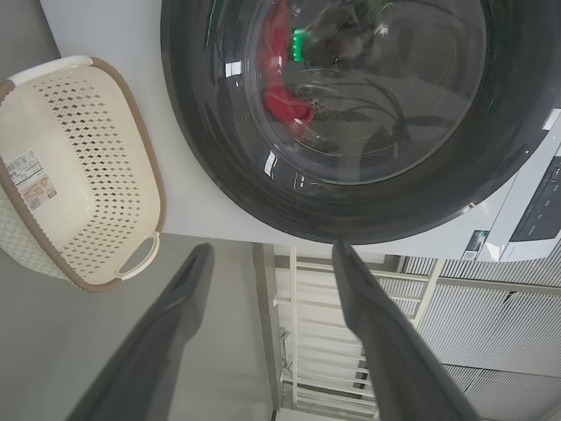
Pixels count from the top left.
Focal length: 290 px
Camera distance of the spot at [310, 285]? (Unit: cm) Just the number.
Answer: 195.1
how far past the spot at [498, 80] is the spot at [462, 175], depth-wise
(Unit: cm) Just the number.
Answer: 5.2
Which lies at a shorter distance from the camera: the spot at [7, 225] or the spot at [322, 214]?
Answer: spot at [7, 225]
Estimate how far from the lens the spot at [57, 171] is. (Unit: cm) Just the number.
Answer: 47.0
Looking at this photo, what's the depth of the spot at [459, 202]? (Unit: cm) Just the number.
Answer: 39.9
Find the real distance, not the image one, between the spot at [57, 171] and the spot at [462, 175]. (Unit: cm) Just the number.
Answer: 63.5
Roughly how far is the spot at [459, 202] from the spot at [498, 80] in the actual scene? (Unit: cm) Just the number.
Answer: 15.5
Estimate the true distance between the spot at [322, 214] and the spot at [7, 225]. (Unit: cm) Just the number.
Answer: 41.9
